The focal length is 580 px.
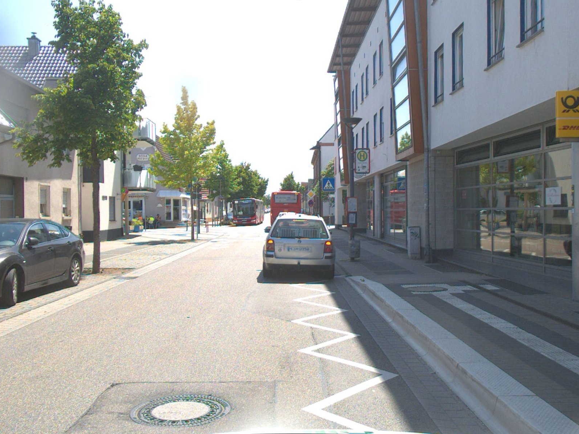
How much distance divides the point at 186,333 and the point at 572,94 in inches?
250

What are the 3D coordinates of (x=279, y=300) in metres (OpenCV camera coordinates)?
(-0.18, 1.38, 10.13)

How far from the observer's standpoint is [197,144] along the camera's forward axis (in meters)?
33.1

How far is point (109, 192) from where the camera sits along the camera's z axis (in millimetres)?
33491

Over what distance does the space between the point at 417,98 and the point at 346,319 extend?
410 inches

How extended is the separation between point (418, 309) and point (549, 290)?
113 inches

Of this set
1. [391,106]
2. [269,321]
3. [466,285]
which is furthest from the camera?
[391,106]

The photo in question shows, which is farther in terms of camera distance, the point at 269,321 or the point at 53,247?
the point at 53,247

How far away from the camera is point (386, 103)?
967 inches

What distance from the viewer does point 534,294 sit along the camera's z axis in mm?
9386

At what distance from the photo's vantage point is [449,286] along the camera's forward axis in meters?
10.5

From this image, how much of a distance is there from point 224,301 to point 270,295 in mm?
1049

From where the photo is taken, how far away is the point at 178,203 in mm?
58955

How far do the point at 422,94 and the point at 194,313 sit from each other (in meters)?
10.8

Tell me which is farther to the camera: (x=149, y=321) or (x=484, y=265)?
(x=484, y=265)

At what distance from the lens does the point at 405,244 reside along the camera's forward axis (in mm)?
22934

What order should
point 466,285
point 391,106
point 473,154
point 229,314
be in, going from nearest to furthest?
point 229,314 → point 466,285 → point 473,154 → point 391,106

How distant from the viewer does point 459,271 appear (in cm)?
1406

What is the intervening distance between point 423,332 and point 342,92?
31595 millimetres

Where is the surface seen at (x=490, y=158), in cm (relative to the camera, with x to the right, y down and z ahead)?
(507, -140, 1462)

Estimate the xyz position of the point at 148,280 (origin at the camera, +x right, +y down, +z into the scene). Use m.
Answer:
(-3.26, 1.39, 13.57)

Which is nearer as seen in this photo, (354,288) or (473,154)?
(354,288)

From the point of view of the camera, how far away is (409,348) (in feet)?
22.3
